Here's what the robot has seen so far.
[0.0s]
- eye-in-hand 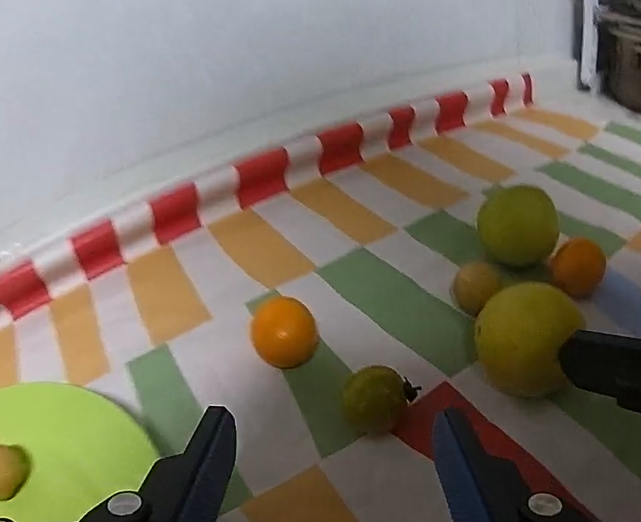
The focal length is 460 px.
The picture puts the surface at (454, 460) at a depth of 9.4 centimetres.
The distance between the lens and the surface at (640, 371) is 9.5 centimetres.
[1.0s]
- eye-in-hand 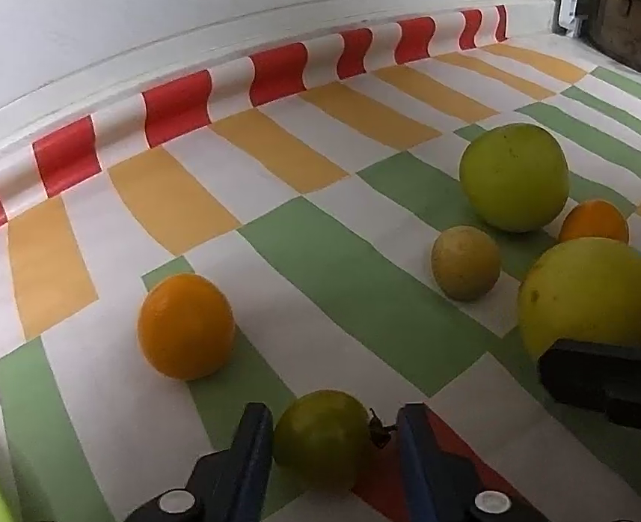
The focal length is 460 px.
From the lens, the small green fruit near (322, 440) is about 11.0 centimetres away.
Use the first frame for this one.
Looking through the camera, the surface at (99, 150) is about 30.9 centimetres away.
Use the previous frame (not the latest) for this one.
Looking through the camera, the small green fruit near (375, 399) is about 17.8 centimetres away.
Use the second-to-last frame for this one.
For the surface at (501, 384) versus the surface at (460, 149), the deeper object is the surface at (460, 149).
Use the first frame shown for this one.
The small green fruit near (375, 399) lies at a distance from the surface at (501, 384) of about 5.4 centimetres.
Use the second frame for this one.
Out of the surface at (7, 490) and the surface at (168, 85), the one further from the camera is the surface at (168, 85).
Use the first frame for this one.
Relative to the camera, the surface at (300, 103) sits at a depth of 38.1 centimetres.
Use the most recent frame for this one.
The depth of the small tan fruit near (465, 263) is 15.9 centimetres.
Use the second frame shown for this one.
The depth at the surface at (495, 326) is 16.0 centimetres.
